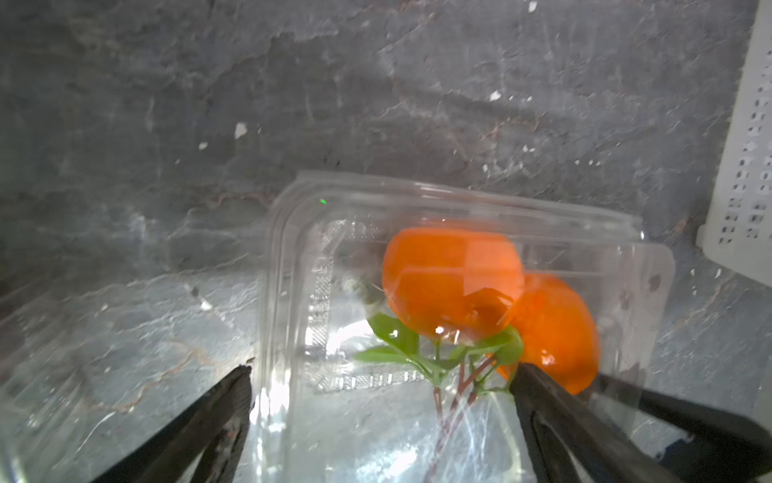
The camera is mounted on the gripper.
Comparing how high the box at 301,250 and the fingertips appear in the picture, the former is higher.
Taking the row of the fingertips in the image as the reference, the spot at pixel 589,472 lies below it.
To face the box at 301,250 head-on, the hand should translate 4.2 cm to the left and 1.8 cm up.
